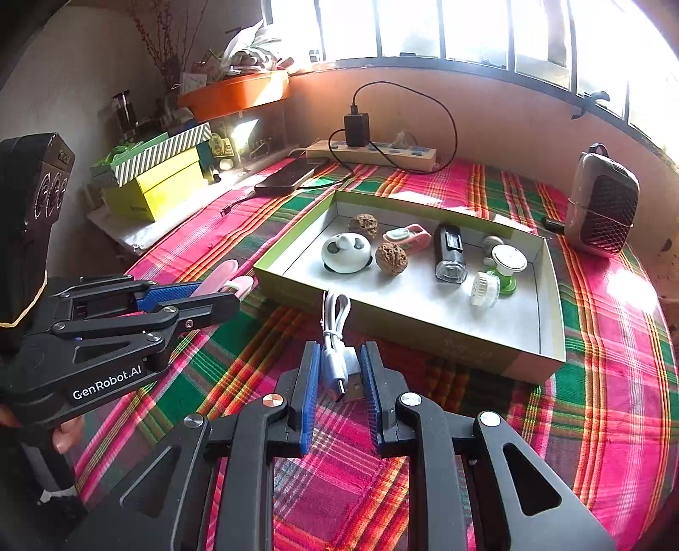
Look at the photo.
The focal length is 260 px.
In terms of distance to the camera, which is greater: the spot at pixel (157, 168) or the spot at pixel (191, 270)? spot at pixel (157, 168)
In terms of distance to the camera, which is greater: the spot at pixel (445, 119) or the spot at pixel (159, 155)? spot at pixel (445, 119)
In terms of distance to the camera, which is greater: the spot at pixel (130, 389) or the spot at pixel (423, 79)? spot at pixel (423, 79)
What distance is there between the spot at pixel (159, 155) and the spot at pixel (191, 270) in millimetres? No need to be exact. 272
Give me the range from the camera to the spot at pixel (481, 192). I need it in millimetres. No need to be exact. 348
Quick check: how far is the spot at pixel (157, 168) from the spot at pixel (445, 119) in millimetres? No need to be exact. 561
